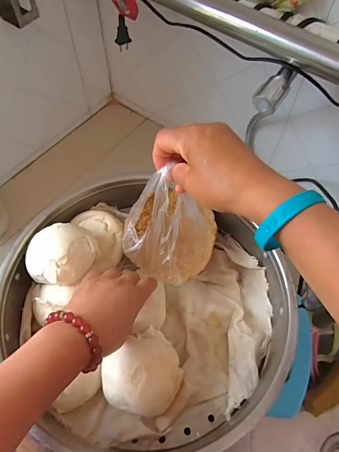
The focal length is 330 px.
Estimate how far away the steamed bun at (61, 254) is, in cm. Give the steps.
Endpoints: (25, 254), (97, 254)
Actual size ≈ 8.9 cm
Apparent size = 97 - 25 = 72 px
Depth = focal length * actual size / apparent size = 330 * 8.9 / 72 = 40.8 cm
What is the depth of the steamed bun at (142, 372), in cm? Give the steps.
Endpoints: (150, 327), (150, 416)
Actual size ≈ 10.2 cm
Apparent size = 416 - 327 = 89 px
Depth = focal length * actual size / apparent size = 330 * 10.2 / 89 = 37.8 cm
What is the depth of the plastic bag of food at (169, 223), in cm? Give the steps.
Endpoints: (138, 197), (200, 272)
Actual size ≈ 11.1 cm
Apparent size = sqrt((200 - 138)^2 + (272 - 197)^2) = 97 px
Depth = focal length * actual size / apparent size = 330 * 11.1 / 97 = 37.8 cm
